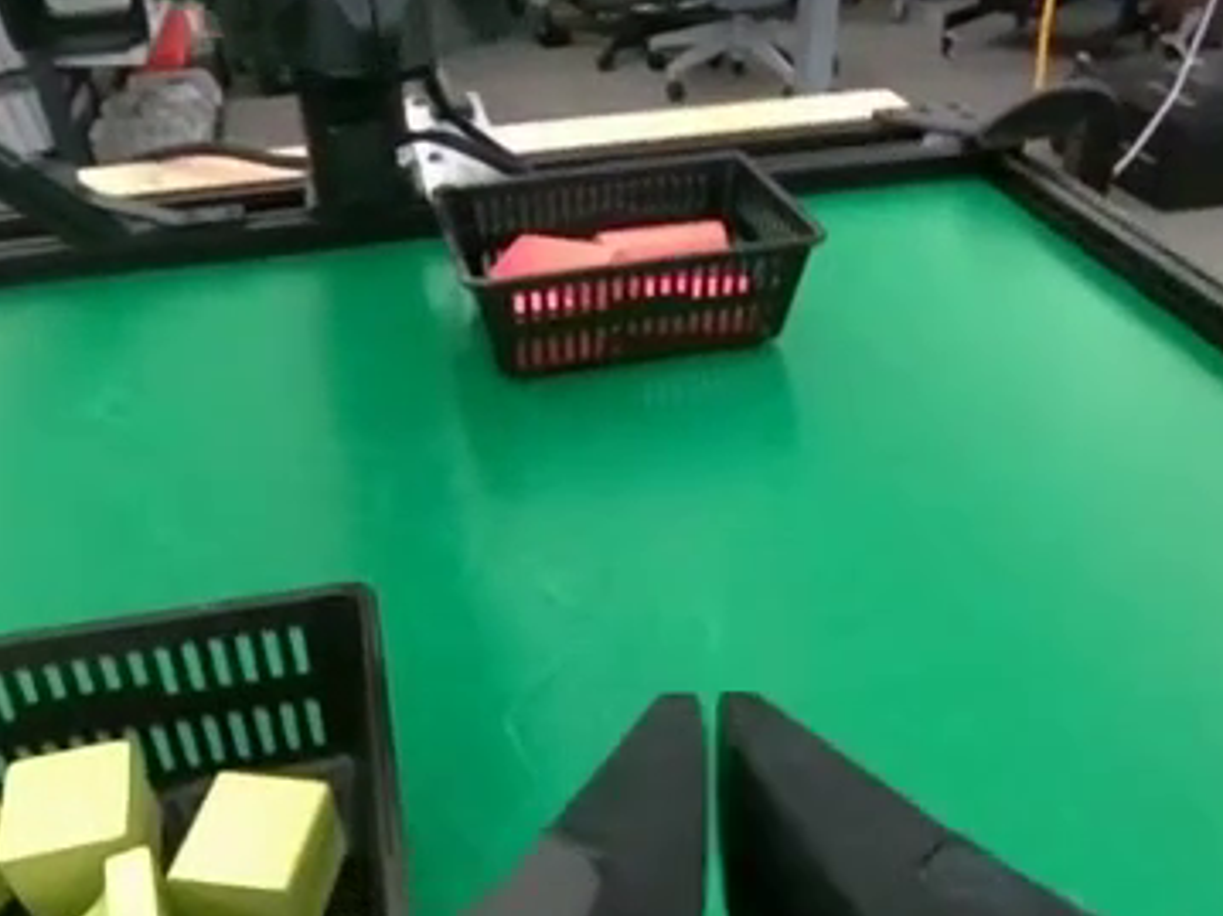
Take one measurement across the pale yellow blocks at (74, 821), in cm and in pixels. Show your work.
Real size ≈ 3.6 cm
Endpoints: (60, 754), (91, 903)
Apparent size = √((91 - 60)² + (903 - 754)²) = 152 px
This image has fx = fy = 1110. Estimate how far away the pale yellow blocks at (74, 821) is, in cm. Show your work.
Distance from the camera = focal length × real size / apparent size = 1110 × 3.6 / 152 = 26.3 cm
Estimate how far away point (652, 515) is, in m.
0.40
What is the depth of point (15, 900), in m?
0.26
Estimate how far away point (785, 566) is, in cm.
37.5
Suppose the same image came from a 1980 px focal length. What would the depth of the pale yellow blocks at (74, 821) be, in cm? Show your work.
Distance from the camera = focal length × real size / apparent size = 1980 × 3.6 / 152 = 46.9 cm
